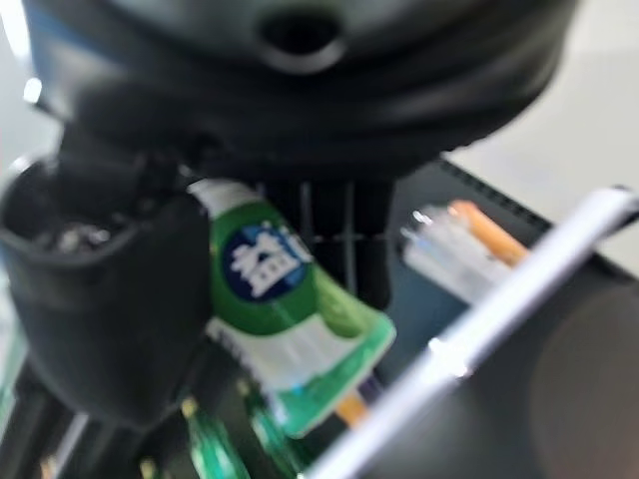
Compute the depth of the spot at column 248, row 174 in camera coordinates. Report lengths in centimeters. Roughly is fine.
About 8 cm
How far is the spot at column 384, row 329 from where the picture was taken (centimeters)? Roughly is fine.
About 8 cm
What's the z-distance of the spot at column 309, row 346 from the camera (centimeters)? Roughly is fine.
About 8 cm
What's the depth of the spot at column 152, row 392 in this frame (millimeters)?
About 68 mm
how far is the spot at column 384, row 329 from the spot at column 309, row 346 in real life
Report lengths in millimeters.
About 21 mm
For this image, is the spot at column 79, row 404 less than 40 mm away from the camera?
No
